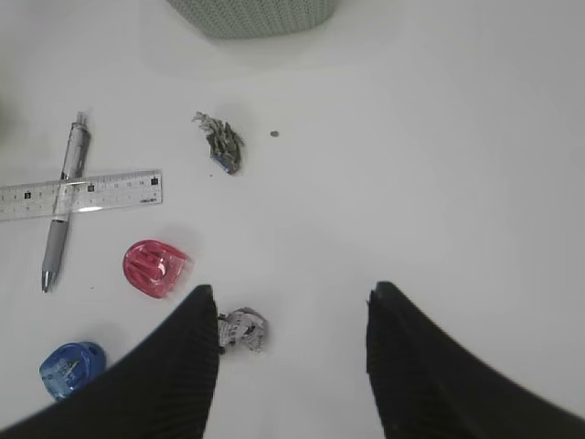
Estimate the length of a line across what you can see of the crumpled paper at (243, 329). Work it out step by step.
True span ≈ 2.6 cm
Edge pixels: (242, 308), (244, 347)
Span in the image = √((244 − 242)² + (347 − 308)²) = 39 px
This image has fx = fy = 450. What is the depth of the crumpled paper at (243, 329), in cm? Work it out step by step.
Depth = focal length × true span ÷ span in the image = 450 × 2.6 ÷ 39 = 30.0 cm
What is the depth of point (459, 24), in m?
0.351
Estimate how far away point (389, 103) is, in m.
0.344
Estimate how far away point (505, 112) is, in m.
0.328
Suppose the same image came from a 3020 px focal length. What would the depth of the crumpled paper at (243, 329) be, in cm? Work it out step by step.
Depth = focal length × true span ÷ span in the image = 3020 × 2.6 ÷ 39 = 201.3 cm
